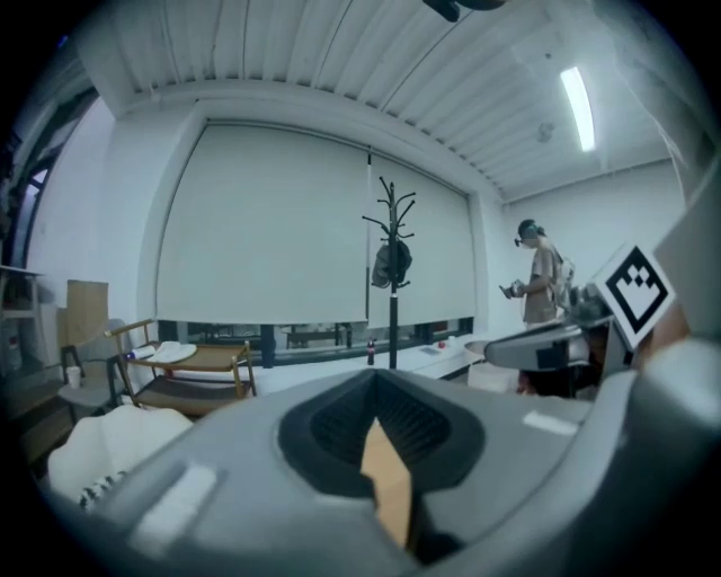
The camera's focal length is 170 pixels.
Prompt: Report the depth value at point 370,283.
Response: 1.454 m

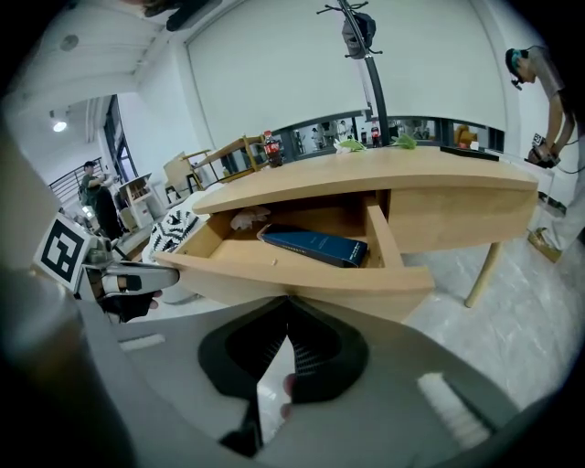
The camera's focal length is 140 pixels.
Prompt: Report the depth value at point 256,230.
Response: 0.324 m

